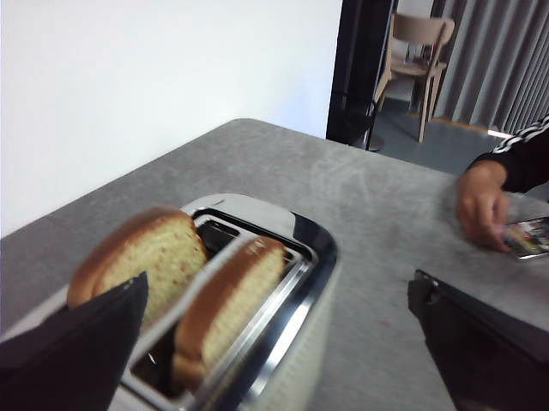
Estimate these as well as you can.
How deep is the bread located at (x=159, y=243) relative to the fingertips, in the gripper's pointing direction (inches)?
5.4in

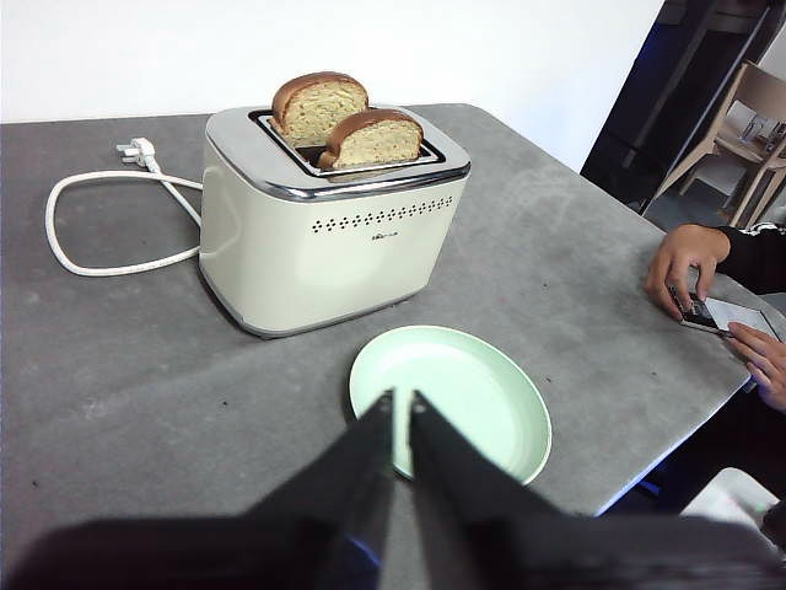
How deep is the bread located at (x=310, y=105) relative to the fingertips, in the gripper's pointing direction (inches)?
16.9in

